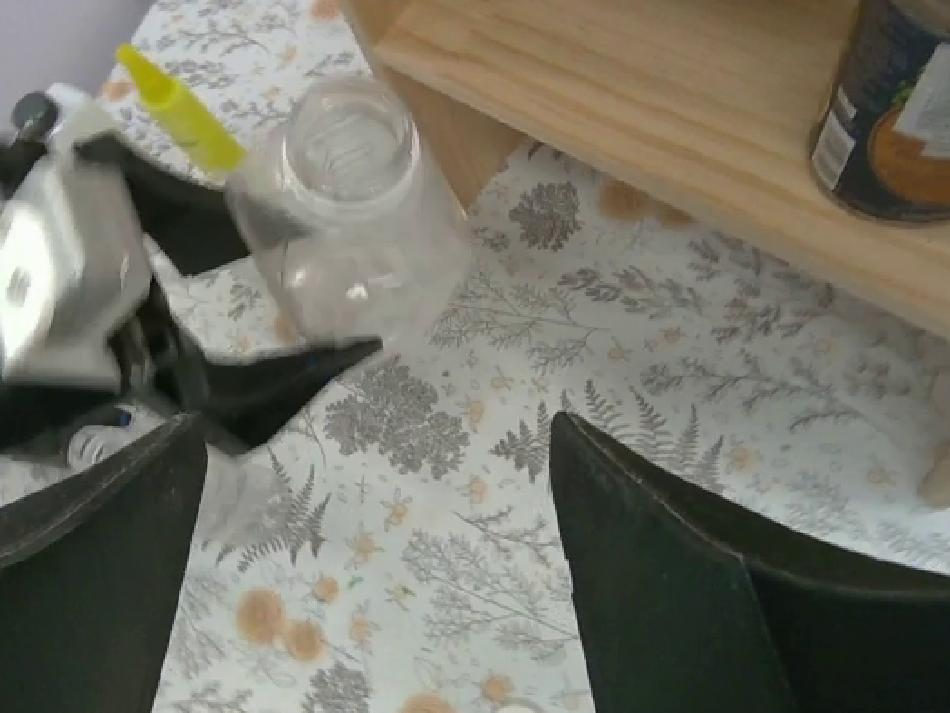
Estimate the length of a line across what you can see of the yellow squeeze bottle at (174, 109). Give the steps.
Real size ≈ 3.6 cm
Edges: (158, 125), (193, 93)
Apparent size = √((193 − 158)² + (125 − 93)²) = 47 px
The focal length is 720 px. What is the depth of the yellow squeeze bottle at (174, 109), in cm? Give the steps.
Distance from the camera = focal length × real size ÷ apparent size = 720 × 3.6 ÷ 47 = 55.1 cm
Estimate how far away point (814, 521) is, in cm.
44.5
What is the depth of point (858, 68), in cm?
24.0
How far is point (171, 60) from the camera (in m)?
0.79
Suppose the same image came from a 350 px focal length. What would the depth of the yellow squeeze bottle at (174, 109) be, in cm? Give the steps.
Distance from the camera = focal length × real size ÷ apparent size = 350 × 3.6 ÷ 47 = 26.8 cm
